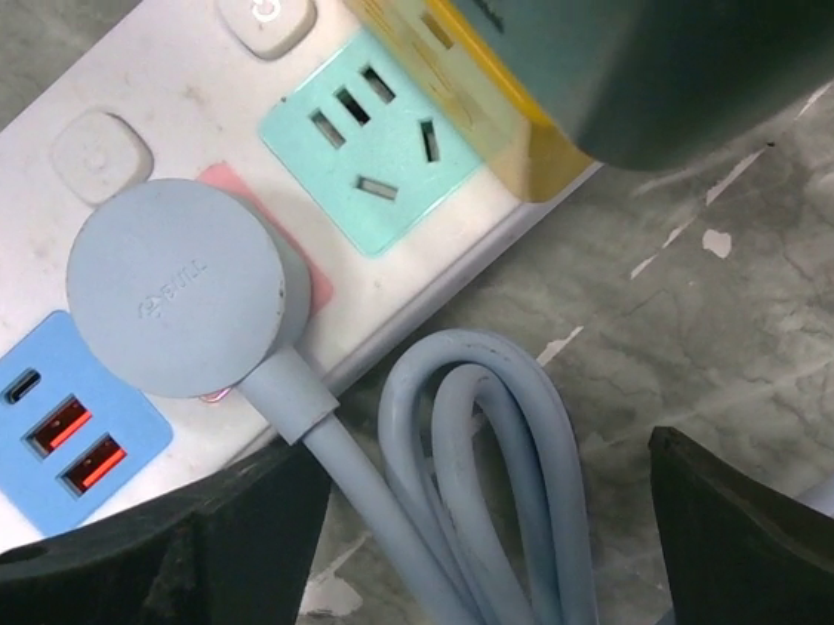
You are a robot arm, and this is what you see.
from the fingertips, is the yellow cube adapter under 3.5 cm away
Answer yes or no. no
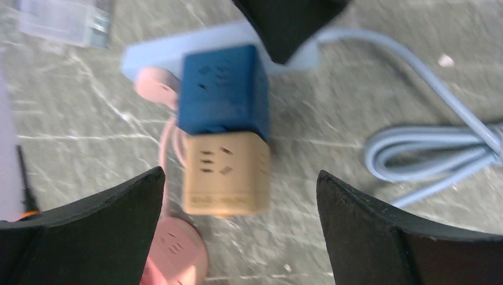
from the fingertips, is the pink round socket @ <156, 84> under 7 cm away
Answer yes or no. no
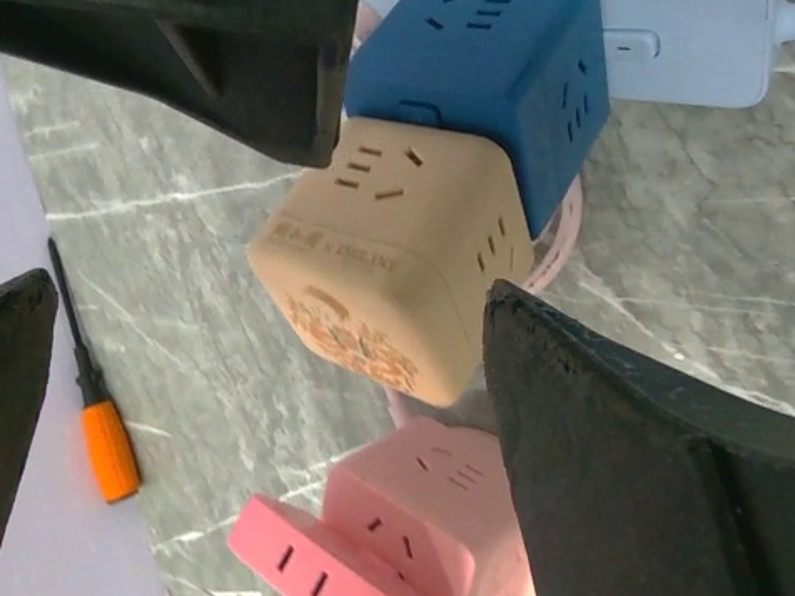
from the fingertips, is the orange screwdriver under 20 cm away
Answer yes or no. no
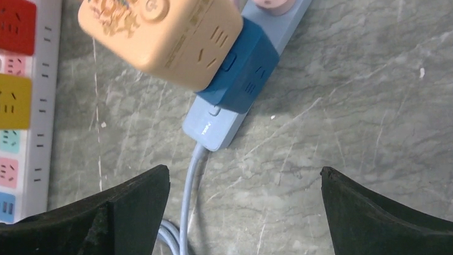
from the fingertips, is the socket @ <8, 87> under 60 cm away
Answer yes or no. yes
